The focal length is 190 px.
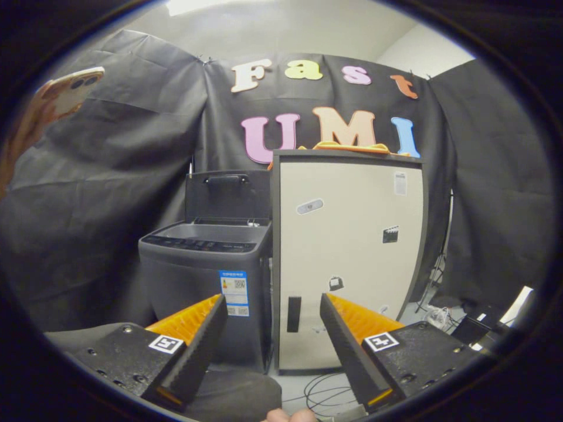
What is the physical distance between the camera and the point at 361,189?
1.272 feet

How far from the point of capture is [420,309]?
891mm

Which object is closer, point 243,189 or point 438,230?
point 243,189

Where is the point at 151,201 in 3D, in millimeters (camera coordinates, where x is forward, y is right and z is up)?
(683, -550, 51)

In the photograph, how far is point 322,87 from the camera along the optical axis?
870mm

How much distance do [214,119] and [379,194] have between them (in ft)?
3.012

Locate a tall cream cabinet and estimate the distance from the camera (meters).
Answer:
(347, 258), 0.397 meters

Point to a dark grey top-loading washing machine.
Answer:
(206,281)

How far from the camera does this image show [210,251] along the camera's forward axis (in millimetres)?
401

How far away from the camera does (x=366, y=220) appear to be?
0.391 m

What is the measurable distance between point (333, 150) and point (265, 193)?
0.379 meters

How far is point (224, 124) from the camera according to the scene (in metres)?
0.903

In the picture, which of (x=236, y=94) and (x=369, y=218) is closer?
(x=369, y=218)

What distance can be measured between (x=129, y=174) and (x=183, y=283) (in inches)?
20.76

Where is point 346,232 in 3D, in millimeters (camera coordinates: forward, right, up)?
(394, 141, -53)

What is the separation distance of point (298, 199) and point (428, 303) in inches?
54.19

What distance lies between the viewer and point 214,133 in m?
0.899

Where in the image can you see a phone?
(68, 94)

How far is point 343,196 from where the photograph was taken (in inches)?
15.38

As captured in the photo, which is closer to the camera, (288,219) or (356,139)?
(288,219)
